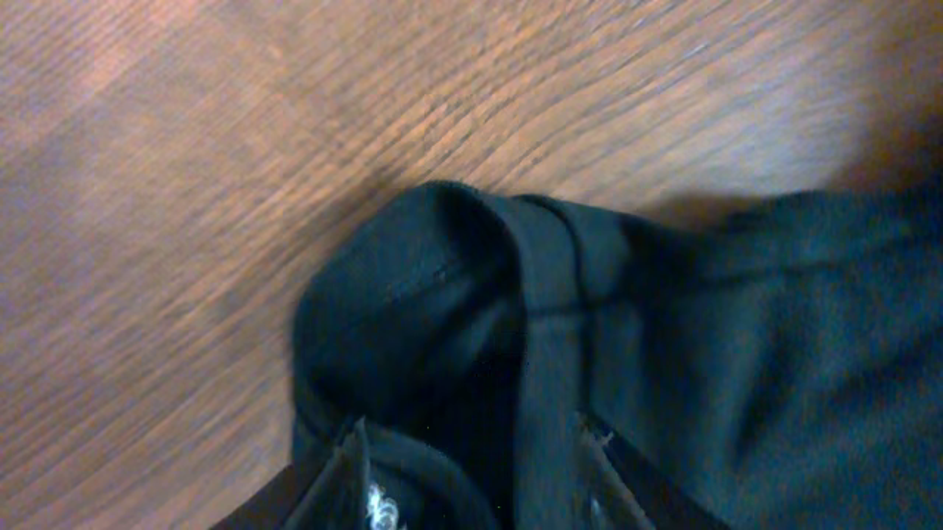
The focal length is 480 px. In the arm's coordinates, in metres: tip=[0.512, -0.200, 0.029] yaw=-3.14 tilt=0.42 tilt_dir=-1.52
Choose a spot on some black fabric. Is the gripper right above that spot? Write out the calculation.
Black fabric: at (503, 314)
Spot straight below the gripper: (471, 398)
Gap right in the image ≈ 0.008 m
Gap up in the image ≈ 0.021 m
Image right, in the arm's axes = (cos(yaw), sin(yaw)) = (cos(-3.14), sin(-3.14)) = (-1.000, -0.002)
Image up, in the arm's axes = (-sin(yaw), cos(yaw)) = (0.002, -1.000)
Move = gap right × image right + gap up × image up = 0.008 × (-1.000, -0.002) + 0.021 × (0.002, -1.000) = (-0.008, -0.021) m
New position = tip + move = (0.512, -0.200) + (-0.008, -0.021) = (0.504, -0.221) m
Distance to move = √((-0.008)² + (-0.021)²) = 0.022 m
Lined up (within 0.02 m)? 0.022 ≥ 0.02, so no
